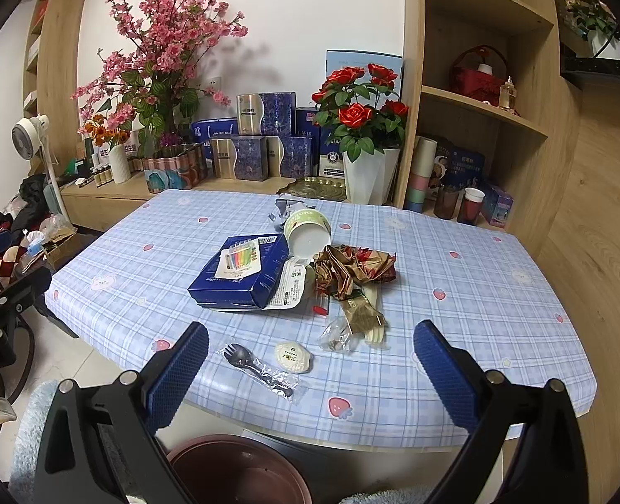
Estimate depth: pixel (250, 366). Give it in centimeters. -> 30.1 cm
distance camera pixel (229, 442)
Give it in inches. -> 13.0 in
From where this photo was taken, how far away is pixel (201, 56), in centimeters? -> 82.0 cm
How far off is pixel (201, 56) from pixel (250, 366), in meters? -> 1.217 m
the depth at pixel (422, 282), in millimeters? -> 445 mm
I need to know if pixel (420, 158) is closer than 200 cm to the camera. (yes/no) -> Yes
